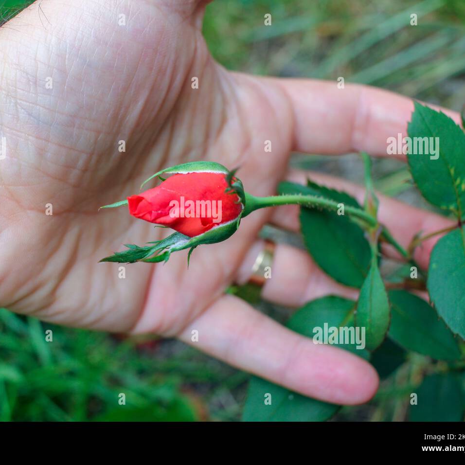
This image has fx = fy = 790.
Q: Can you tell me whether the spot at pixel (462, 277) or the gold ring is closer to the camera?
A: The spot at pixel (462, 277), it seems.
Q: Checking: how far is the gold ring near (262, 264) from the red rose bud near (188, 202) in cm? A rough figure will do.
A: It comes to 11 cm.
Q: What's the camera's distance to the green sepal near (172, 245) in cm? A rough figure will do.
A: Its depth is about 19 cm.
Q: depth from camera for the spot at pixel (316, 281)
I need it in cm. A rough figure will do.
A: The camera is 30 cm from the spot at pixel (316, 281).
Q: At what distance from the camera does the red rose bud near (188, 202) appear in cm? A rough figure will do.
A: Its depth is about 19 cm.
